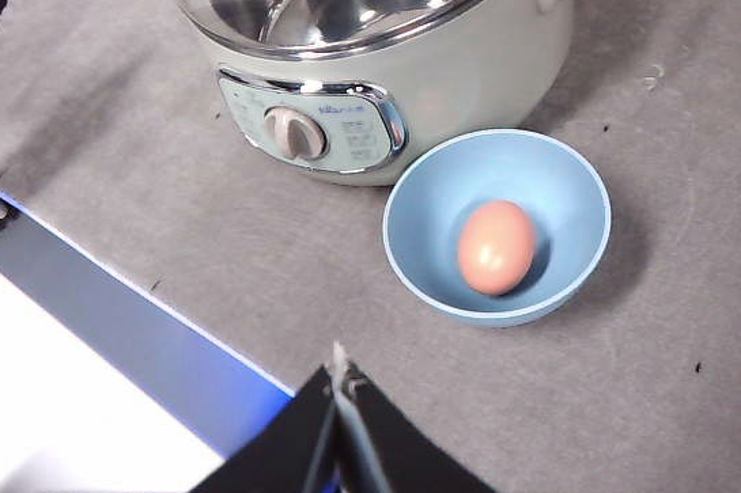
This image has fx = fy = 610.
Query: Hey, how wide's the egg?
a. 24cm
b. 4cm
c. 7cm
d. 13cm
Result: b
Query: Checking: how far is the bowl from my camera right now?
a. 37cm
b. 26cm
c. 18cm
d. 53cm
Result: a
